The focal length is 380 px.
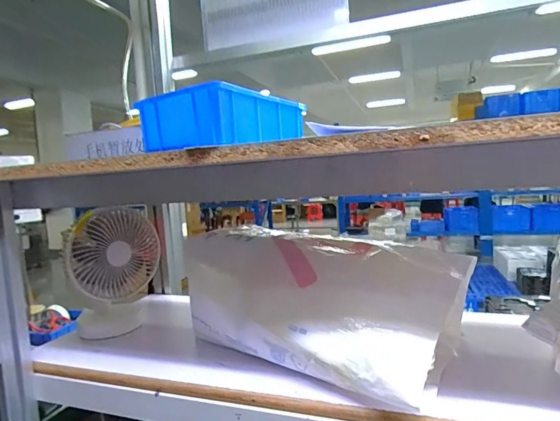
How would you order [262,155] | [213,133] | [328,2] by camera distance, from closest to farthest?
[262,155] → [213,133] → [328,2]

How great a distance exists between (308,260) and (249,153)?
0.18m

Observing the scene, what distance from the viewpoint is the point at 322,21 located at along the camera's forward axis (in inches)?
30.37

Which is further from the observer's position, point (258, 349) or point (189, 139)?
point (258, 349)

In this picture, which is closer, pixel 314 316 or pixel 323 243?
pixel 314 316

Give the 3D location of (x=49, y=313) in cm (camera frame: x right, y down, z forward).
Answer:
(-72.6, 32.2, 119.8)

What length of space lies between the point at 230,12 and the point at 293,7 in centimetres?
12.7

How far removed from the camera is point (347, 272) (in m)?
0.45

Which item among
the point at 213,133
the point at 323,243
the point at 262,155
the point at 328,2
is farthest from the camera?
the point at 328,2

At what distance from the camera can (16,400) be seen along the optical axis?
0.51m

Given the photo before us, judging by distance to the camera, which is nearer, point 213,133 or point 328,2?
point 213,133

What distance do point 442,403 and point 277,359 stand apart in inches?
7.11

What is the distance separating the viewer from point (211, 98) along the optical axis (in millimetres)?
388

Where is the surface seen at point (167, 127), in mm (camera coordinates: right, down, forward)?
(-125, -92, 423)

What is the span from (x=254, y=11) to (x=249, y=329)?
61.6cm

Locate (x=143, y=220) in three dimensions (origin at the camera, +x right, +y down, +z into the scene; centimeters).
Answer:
(-22.5, 1.6, 62.9)

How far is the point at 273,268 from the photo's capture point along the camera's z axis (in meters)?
0.48

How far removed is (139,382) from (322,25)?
2.330 ft

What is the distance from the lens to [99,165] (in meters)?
0.40

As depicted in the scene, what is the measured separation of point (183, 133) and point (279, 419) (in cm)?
32.5

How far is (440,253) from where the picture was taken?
18.73 inches

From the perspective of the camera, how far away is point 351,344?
385 mm

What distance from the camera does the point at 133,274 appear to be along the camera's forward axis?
64.3cm
